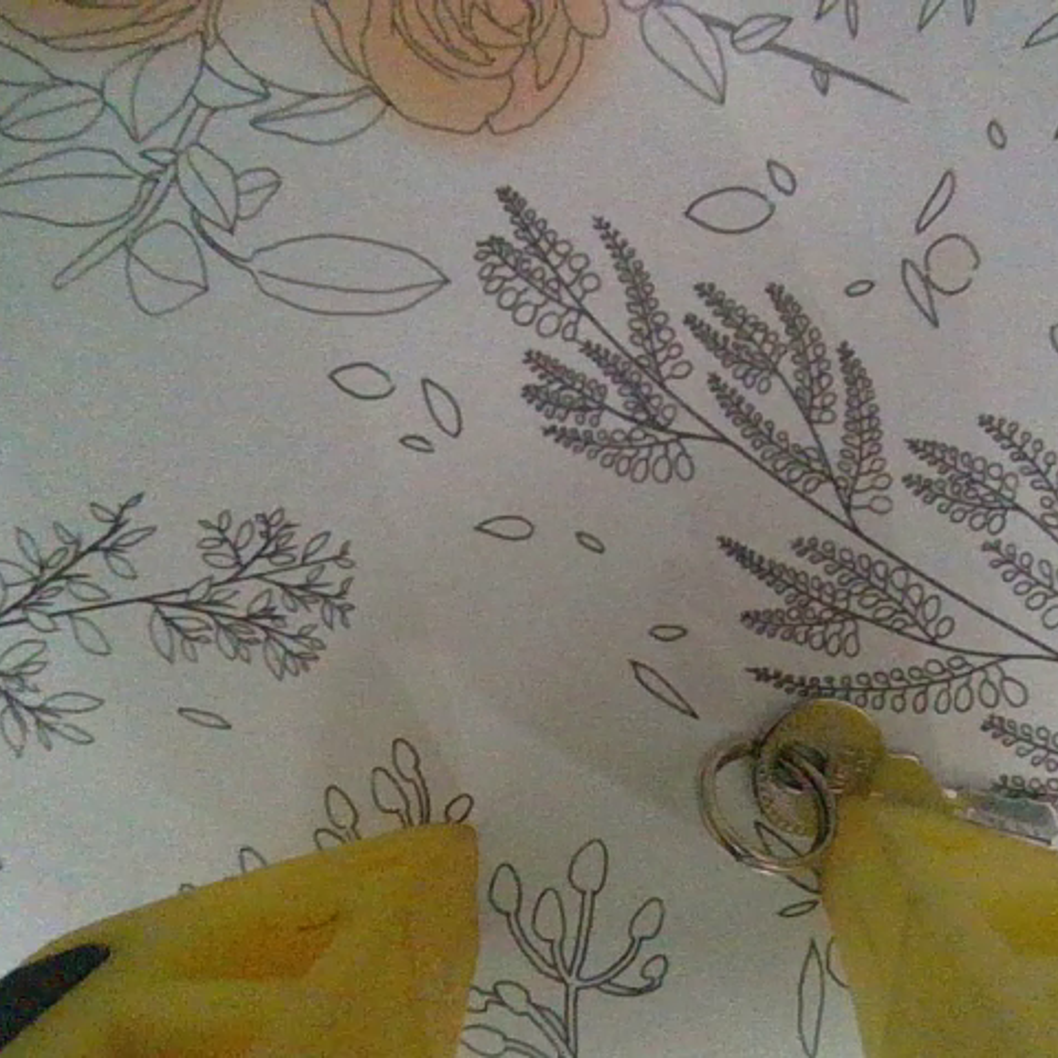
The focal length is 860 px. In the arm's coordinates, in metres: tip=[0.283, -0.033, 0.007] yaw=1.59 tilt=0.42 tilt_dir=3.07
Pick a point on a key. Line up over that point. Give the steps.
Key: pixel (840, 754)
Where the gripper would land: (661, 844)
Gap right in the image: about 0.019 m
Gap up in the image: about 0.010 m
Image right, in the arm's axes = (cos(yaw), sin(yaw)) = (cos(1.59), sin(1.59)) = (-0.019, 1.000)
Image up, in the arm's axes = (-sin(yaw), cos(yaw)) = (-1.000, -0.019)
Move = gap right * image right + gap up * image up = 0.019 * (-0.019, 1.000) + 0.010 * (-1.000, -0.019) = (-0.010, 0.019) m
Target = tip + move = (0.283, -0.033) + (-0.010, 0.019) = (0.273, -0.014) m
Distance to move = sqrt((-0.010)^2 + 0.019^2) = 0.021 m
Lined up to begin with (within 0.02 m)? 0.021 >= 0.02, so no
